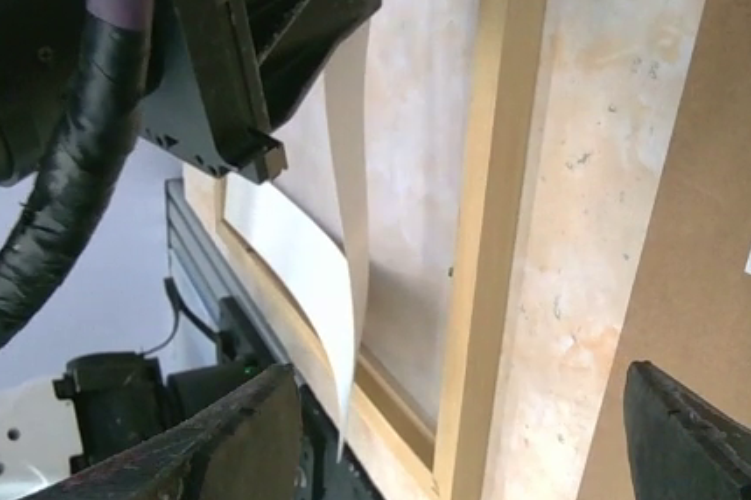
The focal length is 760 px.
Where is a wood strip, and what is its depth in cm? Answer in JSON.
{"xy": [463, 399], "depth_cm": 29.2}
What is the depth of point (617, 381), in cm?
23.4
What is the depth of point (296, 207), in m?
0.45
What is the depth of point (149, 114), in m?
0.19
